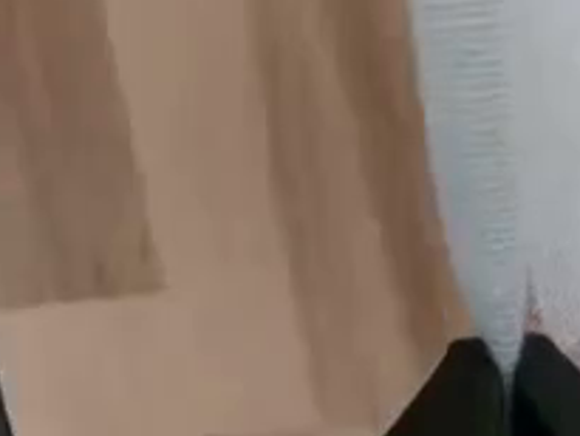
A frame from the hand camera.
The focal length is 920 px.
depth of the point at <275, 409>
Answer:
22.5 centimeters.
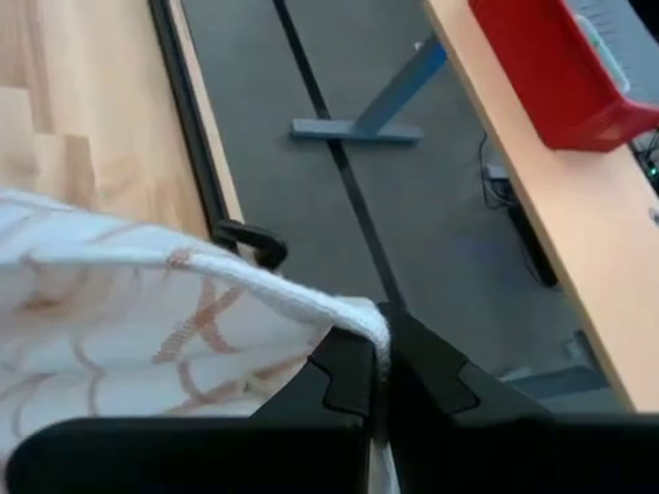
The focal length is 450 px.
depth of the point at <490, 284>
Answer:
220.5 centimeters.
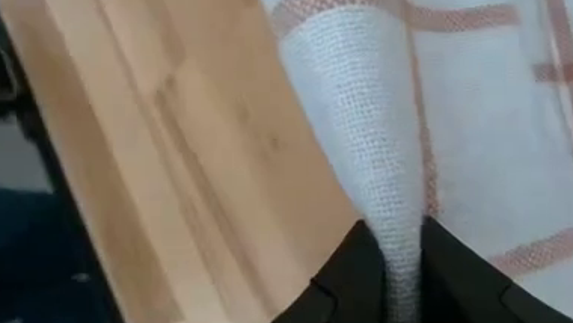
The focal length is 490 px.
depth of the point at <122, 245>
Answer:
31.5 centimeters.
